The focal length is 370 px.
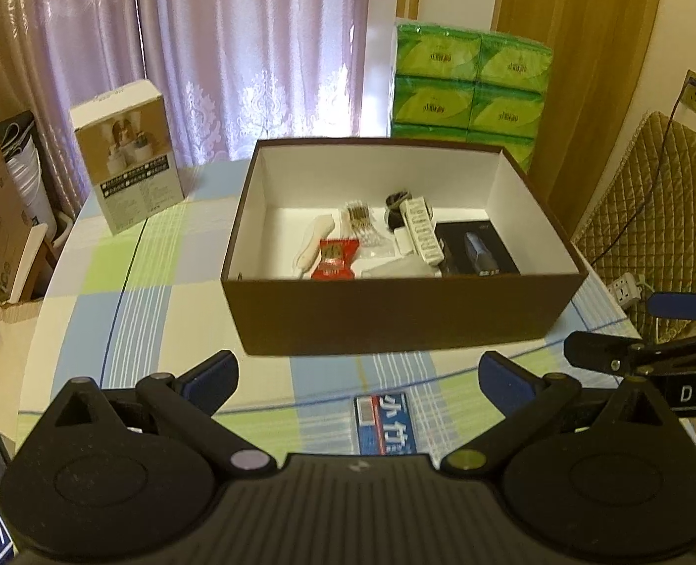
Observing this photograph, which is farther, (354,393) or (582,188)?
(582,188)

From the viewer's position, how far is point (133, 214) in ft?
1.598

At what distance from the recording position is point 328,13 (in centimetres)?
106.9

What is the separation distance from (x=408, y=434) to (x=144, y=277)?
37.2cm

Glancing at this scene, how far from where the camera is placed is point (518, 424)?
0.070m

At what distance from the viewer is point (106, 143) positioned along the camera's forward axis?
1.270 ft

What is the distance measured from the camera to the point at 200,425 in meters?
0.072

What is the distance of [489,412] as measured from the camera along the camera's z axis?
34.0cm

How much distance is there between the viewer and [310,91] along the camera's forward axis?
51.45 inches

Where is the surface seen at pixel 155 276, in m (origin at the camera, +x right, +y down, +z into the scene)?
(-0.252, -0.005, 0.437)

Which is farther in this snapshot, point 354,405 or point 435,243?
point 435,243

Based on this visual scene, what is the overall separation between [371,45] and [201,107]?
0.694 m

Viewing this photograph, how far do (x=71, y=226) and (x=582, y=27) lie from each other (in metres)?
1.887

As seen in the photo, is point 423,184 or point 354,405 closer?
point 354,405

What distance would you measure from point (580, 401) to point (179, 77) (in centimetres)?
149.0

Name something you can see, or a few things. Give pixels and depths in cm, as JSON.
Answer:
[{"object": "curtain", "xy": [244, 47], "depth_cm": 112.8}, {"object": "white strip", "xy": [422, 237], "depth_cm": 44.3}, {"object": "black carton", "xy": [477, 248], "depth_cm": 42.5}, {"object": "red packet", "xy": [335, 259], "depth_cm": 43.8}, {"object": "tissue packs", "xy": [470, 82], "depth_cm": 50.1}, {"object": "tablecloth", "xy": [163, 304], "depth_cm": 40.9}]

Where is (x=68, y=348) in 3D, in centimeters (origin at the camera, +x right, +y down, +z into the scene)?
(-34.3, 8.5, 35.1)

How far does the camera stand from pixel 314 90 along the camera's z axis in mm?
1303
